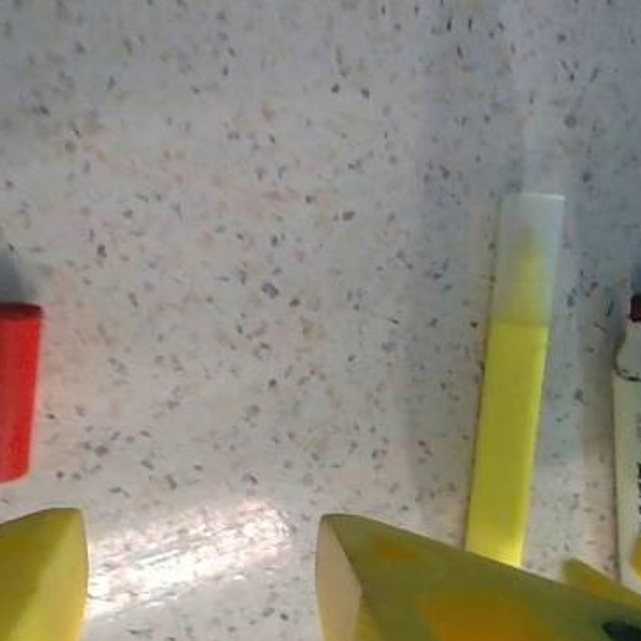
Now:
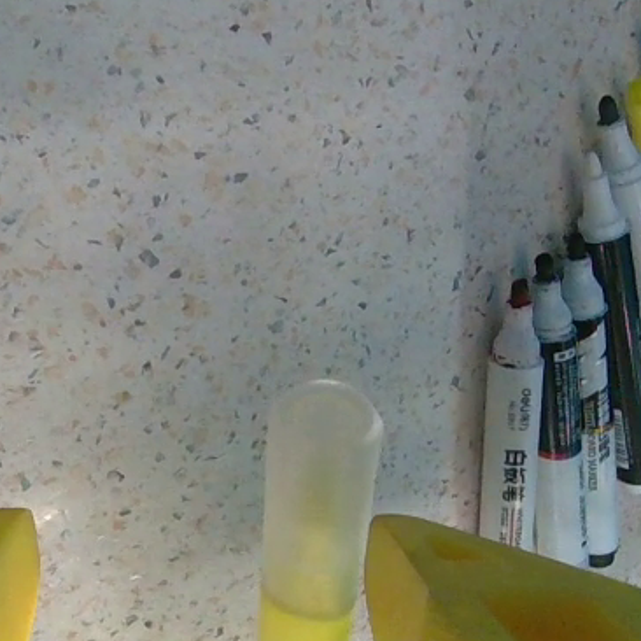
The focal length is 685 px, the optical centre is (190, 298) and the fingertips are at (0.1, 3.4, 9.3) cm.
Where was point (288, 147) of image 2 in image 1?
[390, 186]
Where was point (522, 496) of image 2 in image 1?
out of view
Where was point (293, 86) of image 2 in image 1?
[392, 132]
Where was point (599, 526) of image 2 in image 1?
out of view
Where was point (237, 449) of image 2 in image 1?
[359, 458]
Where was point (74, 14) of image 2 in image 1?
[198, 94]
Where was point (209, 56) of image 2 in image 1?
[314, 116]
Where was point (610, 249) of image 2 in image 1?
out of view
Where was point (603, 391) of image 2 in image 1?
out of view
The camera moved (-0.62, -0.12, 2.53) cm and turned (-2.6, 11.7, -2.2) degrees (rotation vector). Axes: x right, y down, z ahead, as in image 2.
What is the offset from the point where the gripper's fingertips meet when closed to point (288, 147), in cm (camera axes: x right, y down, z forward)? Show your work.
Same point in image 1: (390, 186)
Lens distortion: small
Without the rotation = (390, 186) rotated by (2.6, -11.7, 2.2) degrees = (250, 164)
Shift in x = 250 − 288 = -38 px
Pixels from centre = 250 − 190 = 60 px
Depth = (focal length × move right − pixels from centre × move ahead) / shift = (685 × (-0.62) − 60 × 2.53) / (-38) = (-424.7 − 151.8) / (-38) = -576.5 / (-38) = 15.2 cm
Right of the camera = (x − centre x) × depth / focal length = (288 − 190) × 15.2 / 685 = 2.2 cm
Down from the camera = (y − centre y) × depth / focal length = (147 − 298) × 15.2 / 685 = -3.4 cm
From the fingertips = (right, down, depth) − fingertips = (2.2, -3.4, 15.2) − (0.1, 3.4, 9.3) = (2.1, -6.8, 5.9) cm
Is that point where the fingertips would close? no
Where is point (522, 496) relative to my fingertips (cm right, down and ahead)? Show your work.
Same point in image 1: out of view, so can't triangulate
Depth by eye ≈ 21.4 cm
Right of the camera ≈ 10.5 cm
Down from the camera ≈ 6.3 cm
From the fingertips = (right, down, depth) − fingertips = (10.5, 6.3, 21.4) − (0.1, 3.4, 9.3) = (10.4, 2.9, 12.1) cm
Is that point where the fingertips would close? no
